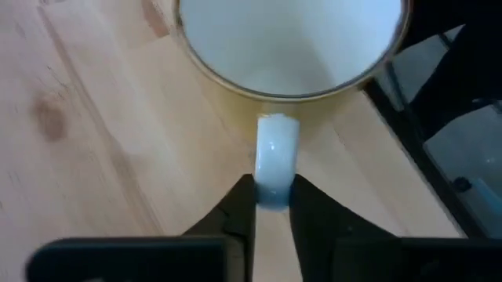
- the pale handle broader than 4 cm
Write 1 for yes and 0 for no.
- 0
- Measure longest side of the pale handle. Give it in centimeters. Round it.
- Approximately 4 cm
